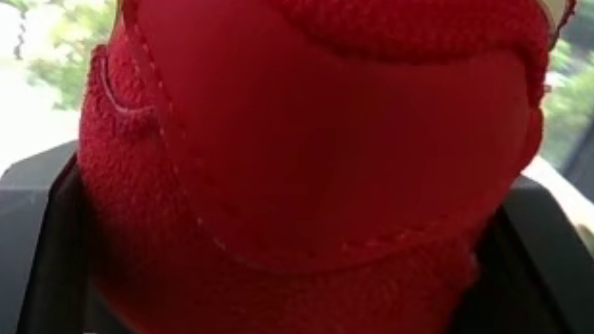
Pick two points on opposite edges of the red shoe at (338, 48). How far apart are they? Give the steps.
Real size ~ 4.1 cm
Endpoints: (120, 13), (543, 82)
Apparent size = sqrt((543 - 120)**2 + (82 - 13)**2) = 429 px
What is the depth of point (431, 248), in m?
0.075
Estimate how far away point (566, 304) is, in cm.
6.9
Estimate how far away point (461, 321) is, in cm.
8.4
